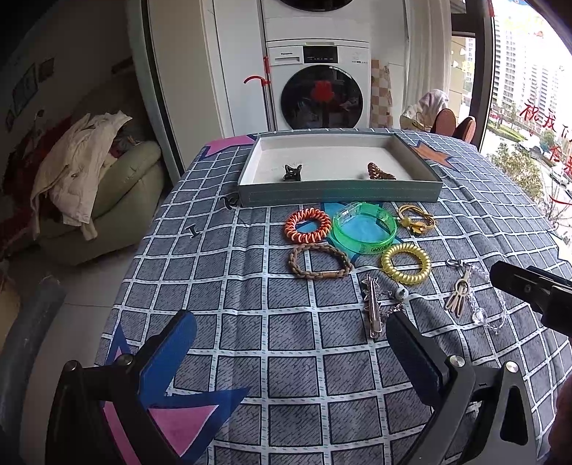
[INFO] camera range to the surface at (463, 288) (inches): 7
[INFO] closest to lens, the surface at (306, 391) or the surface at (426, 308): surface at (306, 391)
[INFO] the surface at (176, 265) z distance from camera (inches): 10
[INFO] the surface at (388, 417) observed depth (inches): 4
